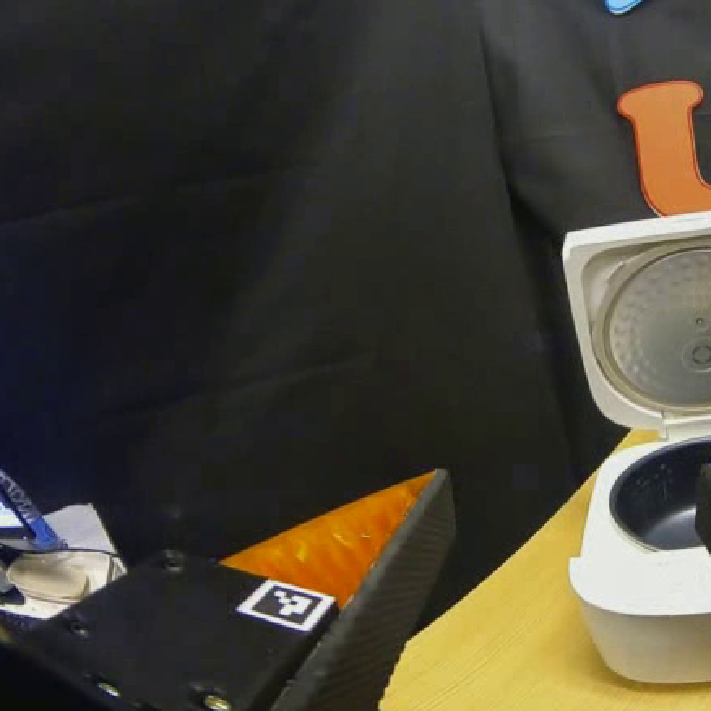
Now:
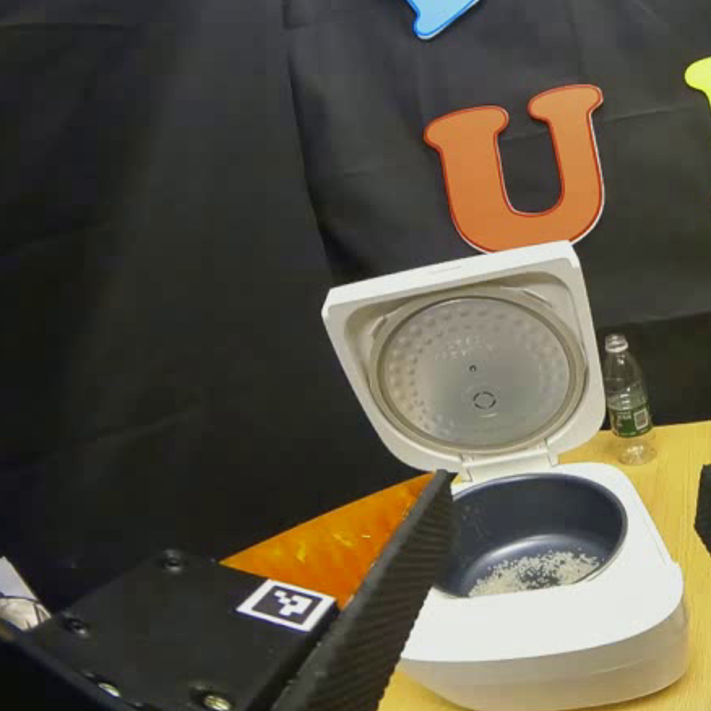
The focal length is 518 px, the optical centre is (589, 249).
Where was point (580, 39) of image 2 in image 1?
out of view
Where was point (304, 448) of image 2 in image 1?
[463, 406]
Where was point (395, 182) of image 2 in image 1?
[586, 149]
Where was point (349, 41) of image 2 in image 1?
[539, 11]
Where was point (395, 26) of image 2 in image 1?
[585, 0]
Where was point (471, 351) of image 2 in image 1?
[701, 303]
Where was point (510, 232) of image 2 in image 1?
[699, 205]
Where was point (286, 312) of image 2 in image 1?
[466, 268]
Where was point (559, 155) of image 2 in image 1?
out of view
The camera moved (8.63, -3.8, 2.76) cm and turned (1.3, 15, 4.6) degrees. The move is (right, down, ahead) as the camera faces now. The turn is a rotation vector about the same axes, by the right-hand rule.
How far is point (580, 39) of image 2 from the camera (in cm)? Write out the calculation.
Match in image 1: out of view, so can't triangulate
Depth ≈ 80.2 cm
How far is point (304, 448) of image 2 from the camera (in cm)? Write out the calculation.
Match in image 1: (463, 406)
Lens distortion: too large to triangulate
Depth ≈ 73.6 cm
